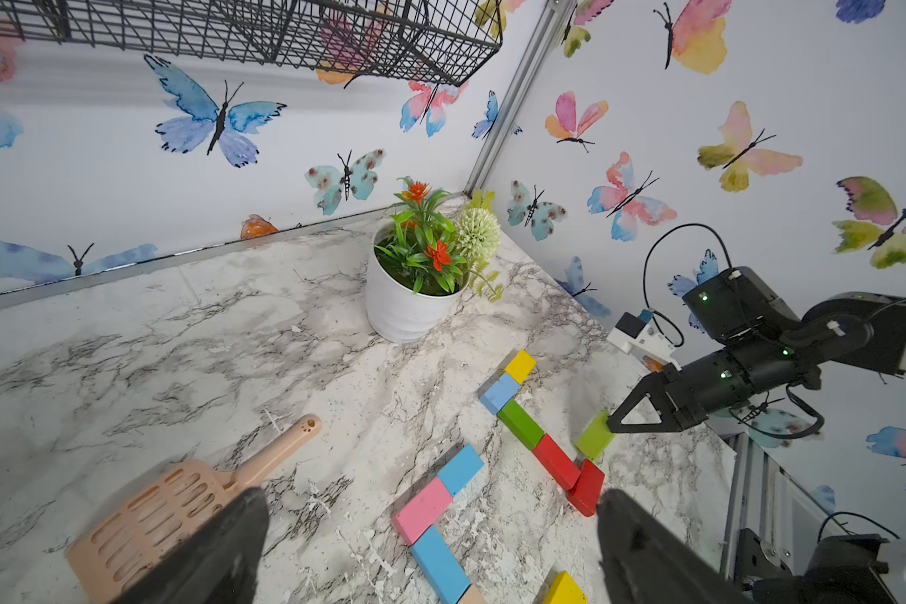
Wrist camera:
Sideways adjustment for the yellow end block seen at (521, 364)? Tell me briefly.
I'd say 0.139 m right.
Checking alignment with the lime-green block seen at (514, 417): does the arm go left or right? Tell me briefly.
Going by the photo, right.
Tell me the horizontal and vertical moves to align the end effector with the tan scoop seen at (117, 552). Tell me briefly.
The move is 0.229 m left and 0.172 m down.
Please estimate the fingertips' distance from the potted plant seen at (431, 255). Tell me briefly.
Around 0.290 m, I'd say.
The yellow end block seen at (521, 364) — how far ahead of the fingertips along the approach axis? Tell me briefly.
The yellow end block seen at (521, 364) is 0.363 m ahead.
